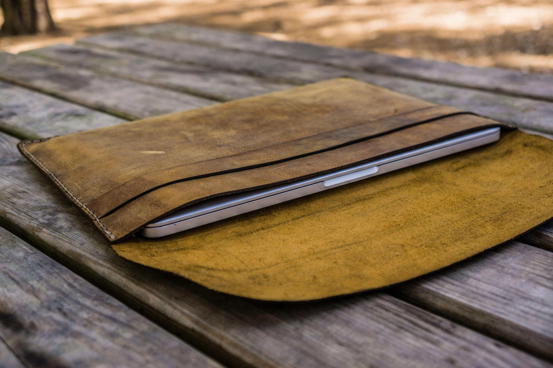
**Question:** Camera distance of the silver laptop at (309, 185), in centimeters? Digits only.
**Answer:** 54.3

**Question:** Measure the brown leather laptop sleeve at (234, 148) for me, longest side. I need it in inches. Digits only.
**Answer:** 14.2

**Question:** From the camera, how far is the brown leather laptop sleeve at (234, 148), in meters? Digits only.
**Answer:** 0.578

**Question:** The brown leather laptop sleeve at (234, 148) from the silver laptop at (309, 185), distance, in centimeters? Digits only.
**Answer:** 7.3

